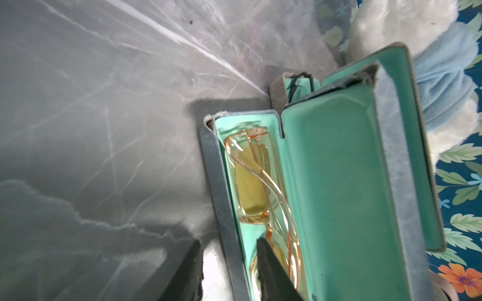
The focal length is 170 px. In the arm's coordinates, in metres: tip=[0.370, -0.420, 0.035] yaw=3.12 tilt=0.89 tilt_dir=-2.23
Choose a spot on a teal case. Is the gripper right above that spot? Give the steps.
Teal case: at (364, 149)
Spot straight below the gripper: (230, 242)
Error right in the picture: about 0.035 m
Error up in the picture: about 0.046 m
Picture right, in the arm's axes = (cos(yaw), sin(yaw)) = (cos(3.12), sin(3.12)) = (-1.000, 0.022)
Picture up, in the arm's axes = (-sin(yaw), cos(yaw)) = (-0.022, -1.000)
Move = error right * picture right + error up * picture up = 0.035 * (-1.000, 0.022) + 0.046 * (-0.022, -1.000) = (-0.036, -0.045) m
Goal = tip + move = (0.370, -0.420) + (-0.036, -0.045) = (0.334, -0.465) m
Distance to move = sqrt((-0.036)^2 + (-0.045)^2) = 0.058 m
Lined up (within 0.02 m)? 0.058 >= 0.02, so no
